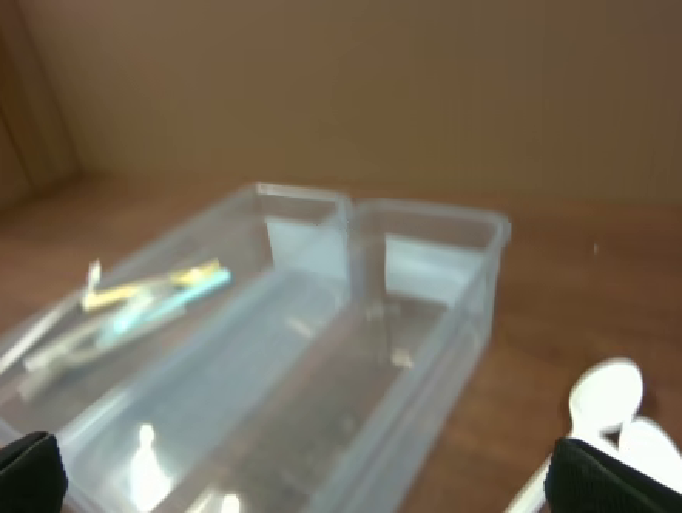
(1) Please report the distance between the fingertips and the white spoon at pixel (607, 393). Use inches. No need to be exact.
Solution: 12 inches
